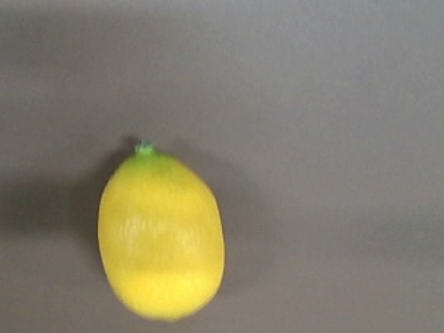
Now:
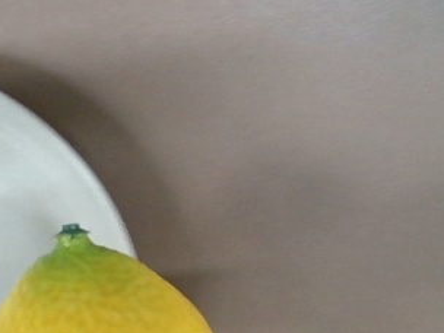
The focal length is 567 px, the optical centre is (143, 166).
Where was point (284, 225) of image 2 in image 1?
out of view
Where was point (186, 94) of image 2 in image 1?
out of view
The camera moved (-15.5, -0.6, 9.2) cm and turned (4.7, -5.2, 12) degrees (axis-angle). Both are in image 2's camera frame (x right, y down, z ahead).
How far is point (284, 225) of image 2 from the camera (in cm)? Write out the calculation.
Same point in image 1: out of view, so can't triangulate
Estimated depth ≈ 22.5 cm
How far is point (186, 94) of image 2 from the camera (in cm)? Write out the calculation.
Same point in image 1: out of view, so can't triangulate
Estimated depth ≈ 21.4 cm
